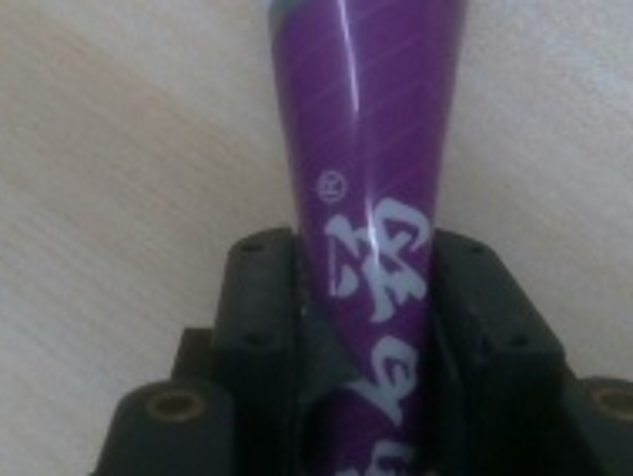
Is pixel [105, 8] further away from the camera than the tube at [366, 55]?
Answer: yes
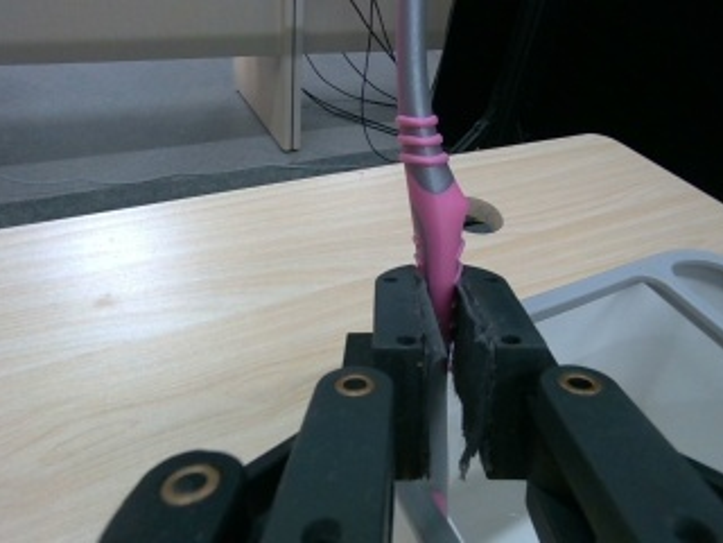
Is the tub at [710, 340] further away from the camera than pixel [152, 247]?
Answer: no
